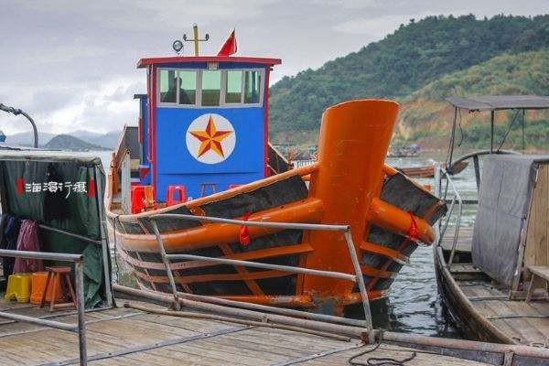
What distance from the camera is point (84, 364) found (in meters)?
5.12

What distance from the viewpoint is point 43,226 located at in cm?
891

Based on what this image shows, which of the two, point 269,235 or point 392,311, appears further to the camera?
point 392,311

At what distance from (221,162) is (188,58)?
186 cm

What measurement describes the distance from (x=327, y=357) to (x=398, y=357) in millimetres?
560

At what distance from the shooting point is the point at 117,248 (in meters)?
14.5

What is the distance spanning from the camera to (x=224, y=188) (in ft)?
42.6

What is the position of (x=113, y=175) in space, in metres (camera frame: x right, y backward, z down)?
(-3.56, -16.72, -0.17)

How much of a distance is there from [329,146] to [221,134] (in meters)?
3.92

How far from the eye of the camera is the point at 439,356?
600 cm

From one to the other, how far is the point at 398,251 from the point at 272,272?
203 centimetres

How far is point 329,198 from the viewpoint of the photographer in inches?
376

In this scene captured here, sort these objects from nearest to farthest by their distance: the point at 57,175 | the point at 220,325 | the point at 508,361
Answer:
the point at 508,361, the point at 220,325, the point at 57,175

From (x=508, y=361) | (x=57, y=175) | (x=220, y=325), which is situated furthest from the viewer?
(x=57, y=175)

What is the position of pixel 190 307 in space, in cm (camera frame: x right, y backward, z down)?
(-89, -798, 132)

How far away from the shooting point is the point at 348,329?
6.67m

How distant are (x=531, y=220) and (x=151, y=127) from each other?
21.1ft

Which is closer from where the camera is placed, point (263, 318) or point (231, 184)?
point (263, 318)

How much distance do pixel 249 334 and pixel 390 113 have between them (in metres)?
3.62

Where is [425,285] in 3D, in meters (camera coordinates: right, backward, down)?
(3.42, -17.14, 2.32)

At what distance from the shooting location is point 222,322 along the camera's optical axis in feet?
24.0

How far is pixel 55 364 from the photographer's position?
5.80m

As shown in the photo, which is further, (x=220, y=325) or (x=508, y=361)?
(x=220, y=325)
